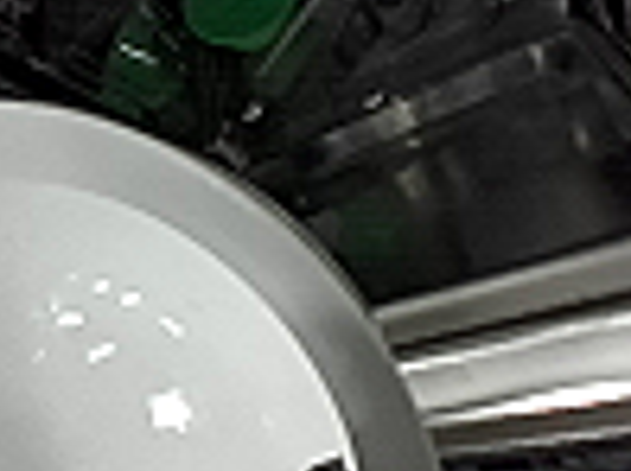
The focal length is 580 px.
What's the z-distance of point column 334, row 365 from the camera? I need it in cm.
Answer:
12.8
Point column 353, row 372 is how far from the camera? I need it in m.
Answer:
0.127
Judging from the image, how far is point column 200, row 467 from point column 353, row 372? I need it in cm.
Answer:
5.7
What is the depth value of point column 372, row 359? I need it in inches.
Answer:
5.0
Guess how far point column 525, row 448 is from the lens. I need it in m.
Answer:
0.219
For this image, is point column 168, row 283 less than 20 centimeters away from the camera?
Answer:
Yes.
